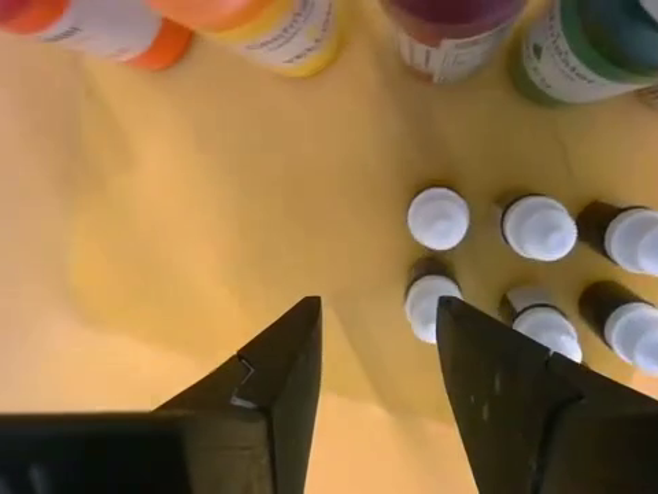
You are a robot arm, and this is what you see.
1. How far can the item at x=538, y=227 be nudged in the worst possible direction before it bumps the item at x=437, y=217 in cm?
1.2
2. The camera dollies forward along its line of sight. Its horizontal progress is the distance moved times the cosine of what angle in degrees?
73
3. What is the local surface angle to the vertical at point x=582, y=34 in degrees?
5
